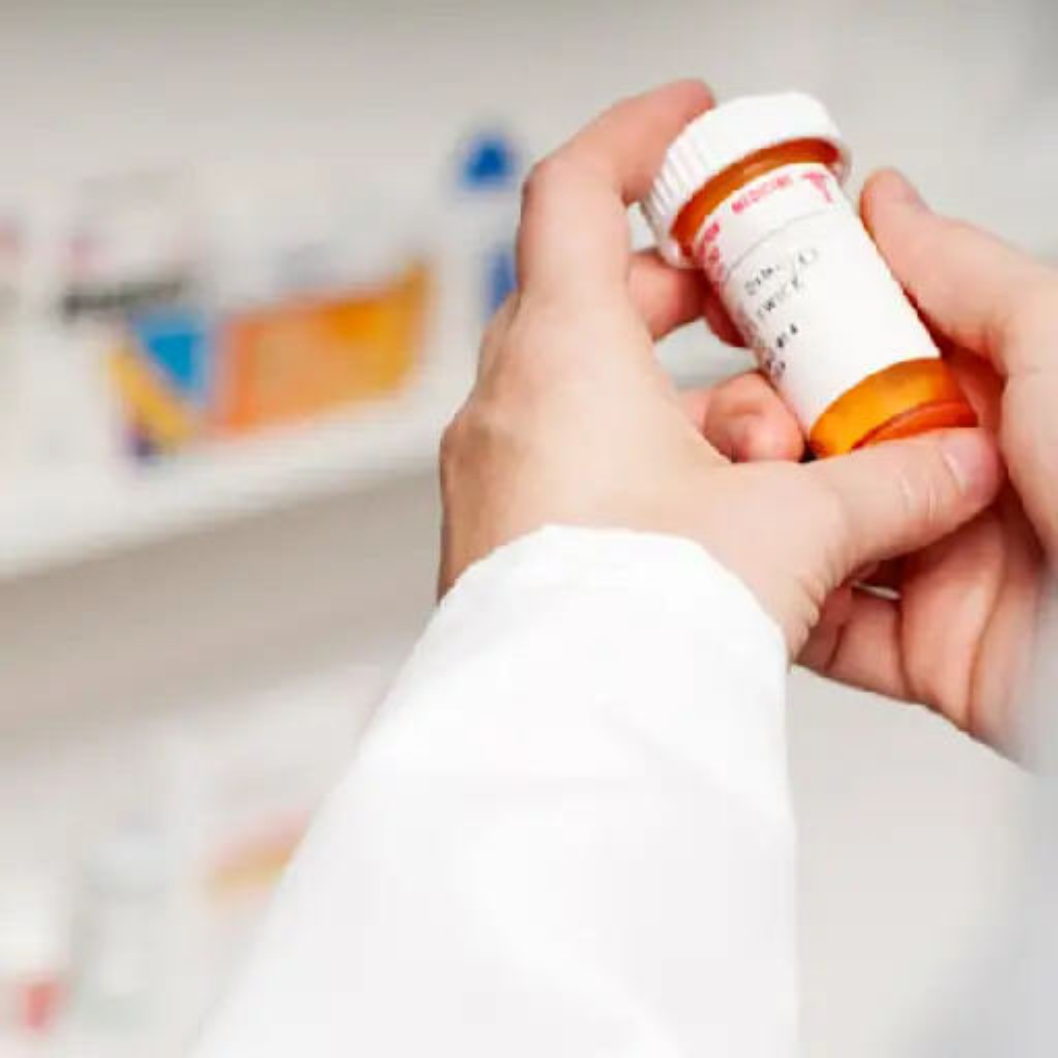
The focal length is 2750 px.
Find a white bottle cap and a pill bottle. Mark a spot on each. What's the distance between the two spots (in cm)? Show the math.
White bottle cap: at (730, 149), depth ≈ 54.0 cm
Pill bottle: at (802, 271), depth ≈ 53.4 cm
Offset across the image ≈ 2.8 cm
Depth offset = 54.0 − 53.4 = 0.6 cm
Total distance = √(offset across the image² + depth offset²) = √(2.8² + 0.6²) = 2.9 cm
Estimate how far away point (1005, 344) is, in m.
0.547
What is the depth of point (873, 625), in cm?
59.3
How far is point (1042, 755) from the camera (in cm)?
56.0
